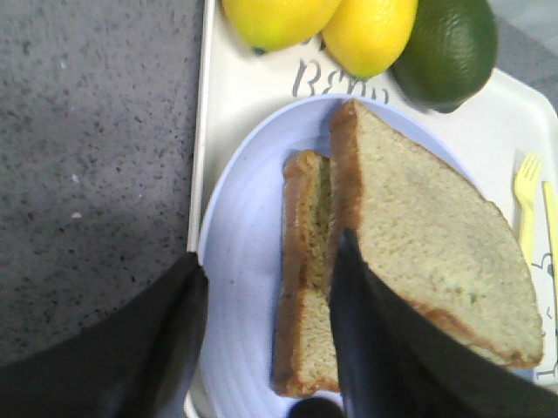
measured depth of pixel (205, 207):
20.4 centimeters
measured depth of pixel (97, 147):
18.9 centimeters
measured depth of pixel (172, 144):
20.8 centimeters
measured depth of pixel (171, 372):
8.8 centimeters
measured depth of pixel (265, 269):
20.5 centimeters
